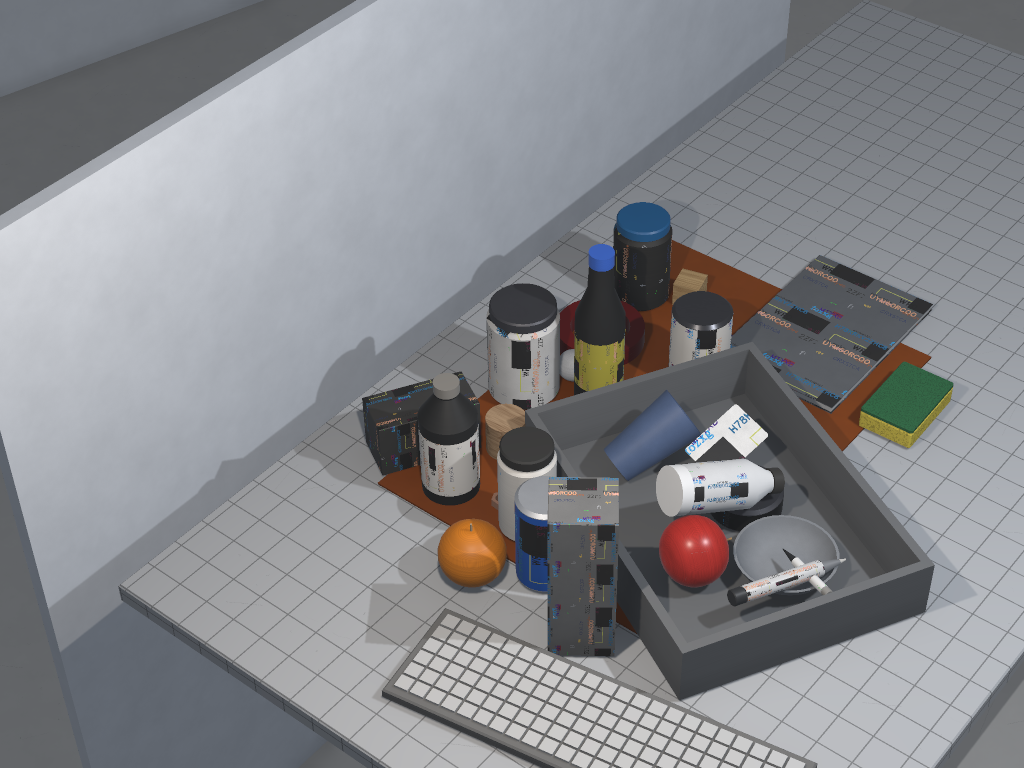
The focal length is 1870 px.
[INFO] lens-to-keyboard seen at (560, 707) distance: 1.92 metres
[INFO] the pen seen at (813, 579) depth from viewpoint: 2.01 metres
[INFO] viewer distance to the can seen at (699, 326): 2.23 metres
